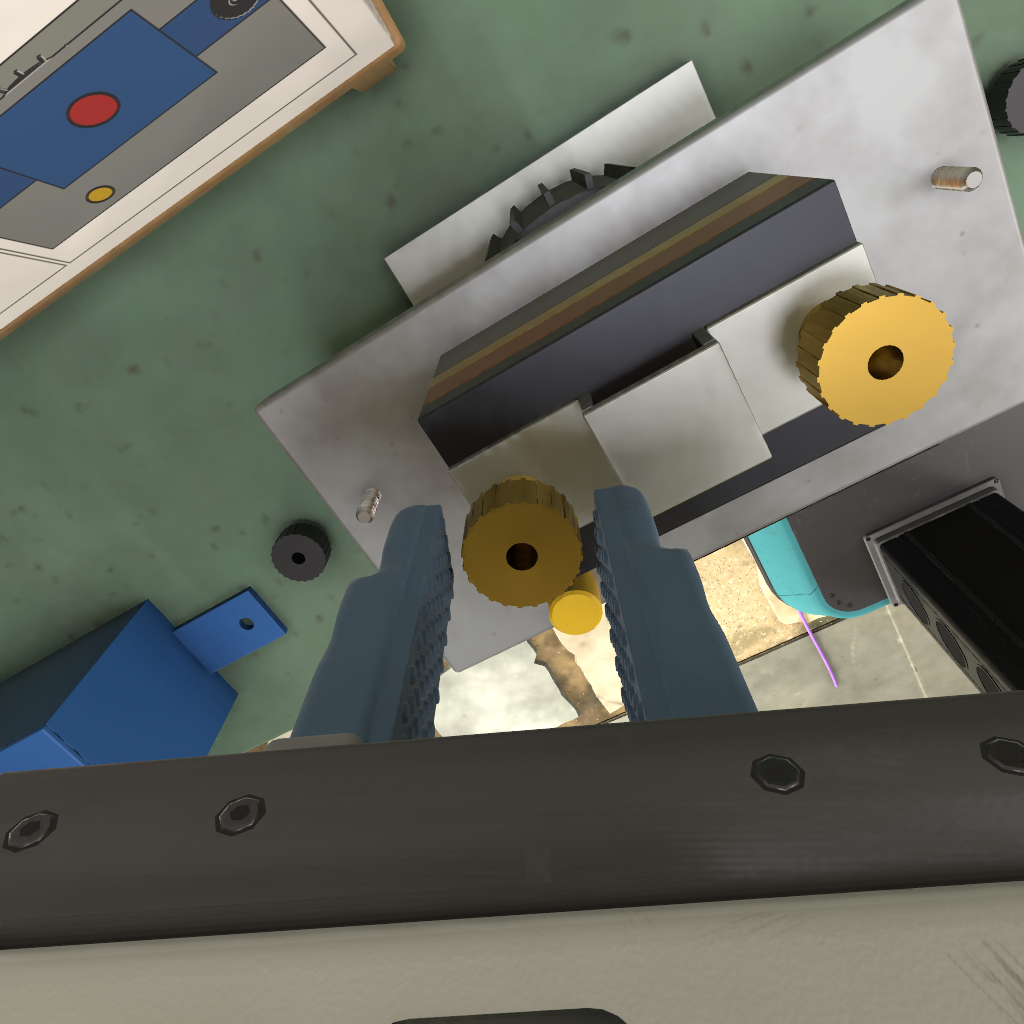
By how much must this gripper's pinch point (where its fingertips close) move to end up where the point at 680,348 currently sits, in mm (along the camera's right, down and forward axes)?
(36, -43, 5)

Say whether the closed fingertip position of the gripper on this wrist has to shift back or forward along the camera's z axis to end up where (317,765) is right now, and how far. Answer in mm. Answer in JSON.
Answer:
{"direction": "back", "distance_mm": 89}

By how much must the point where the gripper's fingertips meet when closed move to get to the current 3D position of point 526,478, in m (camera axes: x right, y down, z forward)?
(0.001, -0.013, 0.010)

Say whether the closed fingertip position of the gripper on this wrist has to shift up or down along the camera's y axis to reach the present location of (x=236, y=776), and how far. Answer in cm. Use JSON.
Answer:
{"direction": "down", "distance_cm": 2.2}

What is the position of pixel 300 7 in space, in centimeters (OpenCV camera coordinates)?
(-4.6, -10.9, 16.0)

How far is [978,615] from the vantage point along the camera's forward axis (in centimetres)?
82.3

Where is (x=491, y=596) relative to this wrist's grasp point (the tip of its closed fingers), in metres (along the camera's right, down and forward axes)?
(-0.007, 0.013, -0.004)

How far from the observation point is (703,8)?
0.902 ft

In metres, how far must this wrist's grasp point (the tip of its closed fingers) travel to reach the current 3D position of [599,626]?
1.275

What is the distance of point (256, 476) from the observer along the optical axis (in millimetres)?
359

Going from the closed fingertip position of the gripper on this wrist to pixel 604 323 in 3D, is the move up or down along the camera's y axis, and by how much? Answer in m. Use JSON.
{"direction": "up", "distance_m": 0.048}

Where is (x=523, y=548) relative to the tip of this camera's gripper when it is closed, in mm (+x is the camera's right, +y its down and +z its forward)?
(0, 3, 2)

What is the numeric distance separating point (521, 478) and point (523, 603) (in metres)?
0.027

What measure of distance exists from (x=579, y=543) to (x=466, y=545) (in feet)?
0.077

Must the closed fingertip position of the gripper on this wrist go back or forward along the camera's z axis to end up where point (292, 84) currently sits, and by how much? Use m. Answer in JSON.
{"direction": "forward", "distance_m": 0.021}

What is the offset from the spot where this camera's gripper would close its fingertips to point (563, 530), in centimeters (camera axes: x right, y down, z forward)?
(0.9, -0.1, -1.1)

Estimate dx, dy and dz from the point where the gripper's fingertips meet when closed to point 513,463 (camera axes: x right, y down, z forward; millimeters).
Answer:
(-2, -17, 14)

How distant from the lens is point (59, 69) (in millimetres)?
142

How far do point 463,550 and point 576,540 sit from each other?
0.024m

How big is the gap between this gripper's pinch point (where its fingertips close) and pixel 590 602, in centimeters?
8.7
